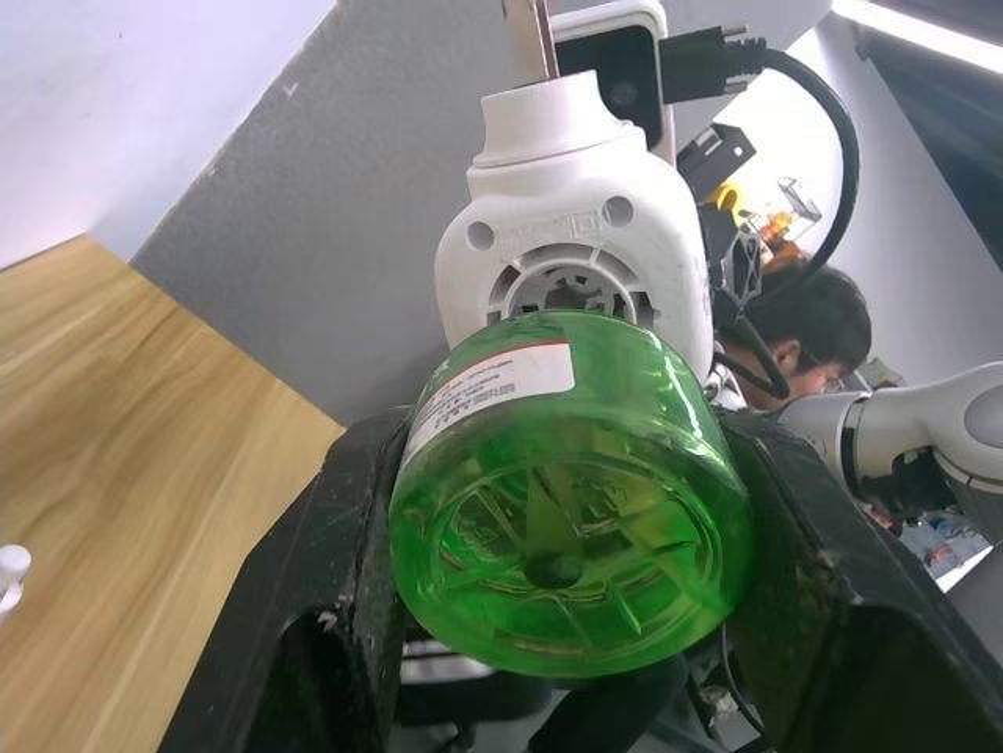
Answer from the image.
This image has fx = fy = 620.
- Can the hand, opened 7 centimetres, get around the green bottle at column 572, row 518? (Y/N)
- Y
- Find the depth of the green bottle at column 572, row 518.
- 7.0 centimetres
